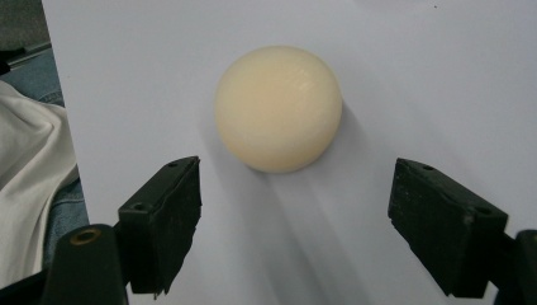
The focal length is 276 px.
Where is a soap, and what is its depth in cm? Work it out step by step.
Location: (279, 107)
Opposite edges: (214, 109), (341, 109)
Size in the image = 341 - 214 = 127 px
True size ≈ 6.1 cm
Depth = focal length * true size / size in the image = 276 * 6.1 / 127 = 13.3 cm
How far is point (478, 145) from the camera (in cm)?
14.8
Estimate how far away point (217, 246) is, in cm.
14.2
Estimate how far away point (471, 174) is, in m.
0.143
